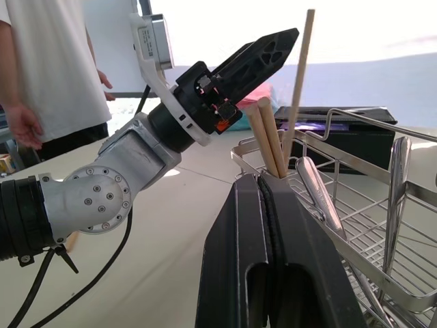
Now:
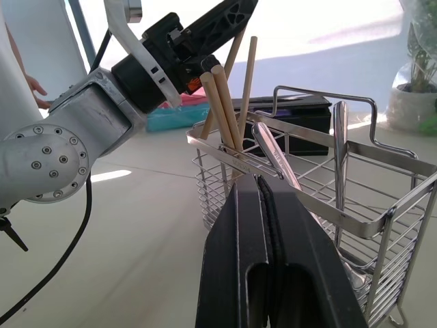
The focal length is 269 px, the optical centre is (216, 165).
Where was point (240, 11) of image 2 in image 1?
moved
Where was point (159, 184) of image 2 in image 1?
[203, 188]
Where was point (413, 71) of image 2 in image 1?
out of view
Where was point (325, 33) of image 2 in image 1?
[400, 38]
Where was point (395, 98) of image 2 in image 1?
out of view
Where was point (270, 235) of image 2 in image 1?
on the gripper
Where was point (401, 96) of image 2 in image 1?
out of view
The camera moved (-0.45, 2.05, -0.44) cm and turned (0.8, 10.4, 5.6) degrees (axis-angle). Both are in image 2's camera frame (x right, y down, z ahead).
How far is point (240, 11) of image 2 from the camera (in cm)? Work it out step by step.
Match in image 1: it moved, so can't triangulate
Depth ≈ 19.8 cm
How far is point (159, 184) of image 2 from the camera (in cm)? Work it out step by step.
Match in image 1: (203, 188)
Lens distortion: small
Without the rotation = (203, 188) rotated by (-0.8, -10.4, -5.6) degrees = (156, 196)
Shift in y = 196 - 184 = 12 px
Pixels from centre = 196 - 165 = 31 px
Depth = (focal length × move down - pixels from centre × move ahead) / shift = (269 × 2.05 - 31 × (-0.44)) / 12 = (551.45 - (-13.64)) / 12 = 565.09 / 12 = 47.1 cm
